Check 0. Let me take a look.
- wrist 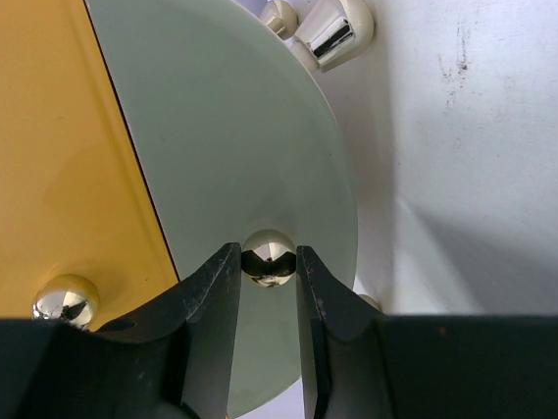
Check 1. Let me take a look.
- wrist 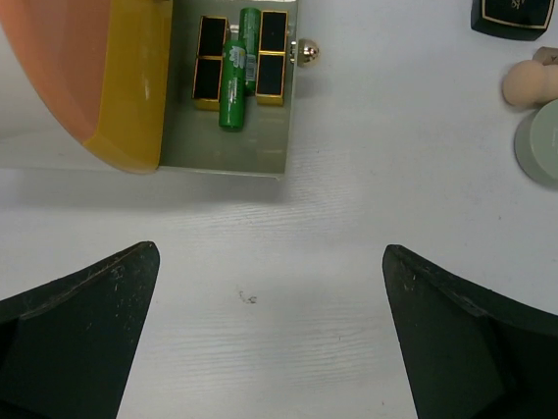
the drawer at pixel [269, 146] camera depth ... 0.32 m.
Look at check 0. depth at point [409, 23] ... 0.12 m.
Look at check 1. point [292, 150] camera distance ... 0.35 m.
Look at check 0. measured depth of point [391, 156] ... 0.16 m.
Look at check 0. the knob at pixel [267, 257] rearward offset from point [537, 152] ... 0.07 m.
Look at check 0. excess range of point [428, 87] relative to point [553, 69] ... 0.05 m.
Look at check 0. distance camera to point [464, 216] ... 0.11 m.
